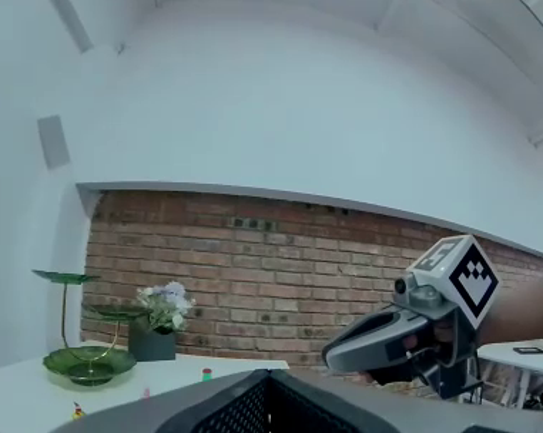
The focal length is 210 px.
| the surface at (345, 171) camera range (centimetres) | 94.2 |
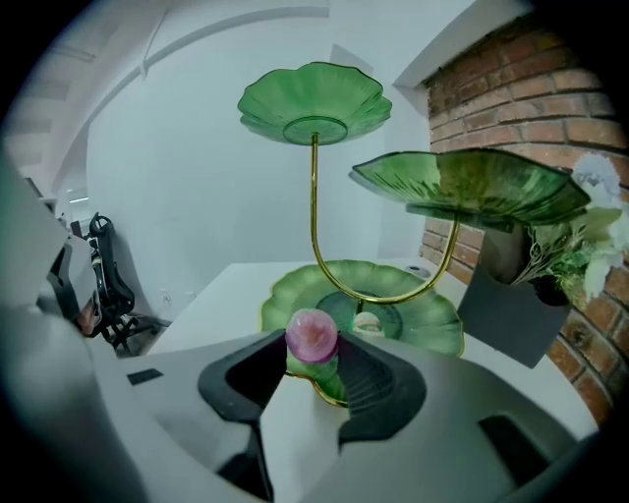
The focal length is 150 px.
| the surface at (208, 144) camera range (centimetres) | 51.1 |
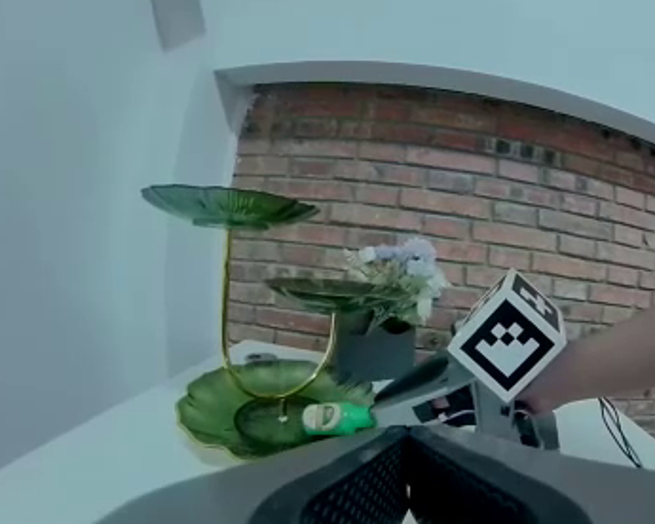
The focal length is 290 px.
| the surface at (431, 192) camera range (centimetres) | 67.9 |
